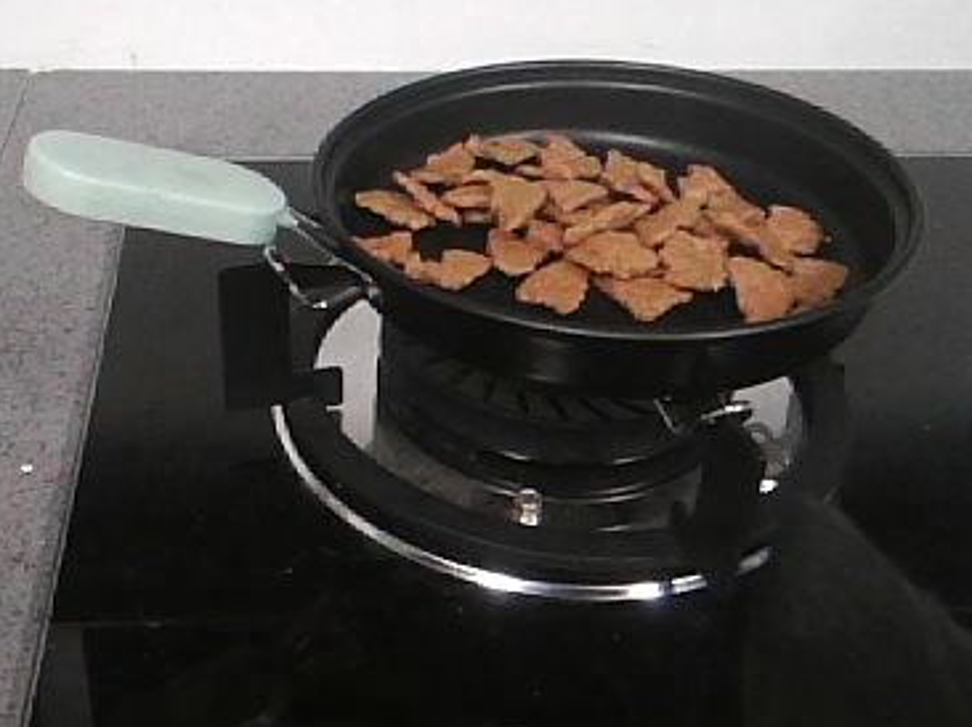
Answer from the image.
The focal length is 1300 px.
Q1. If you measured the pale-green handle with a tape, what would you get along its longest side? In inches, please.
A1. Roughly 2.5 inches.

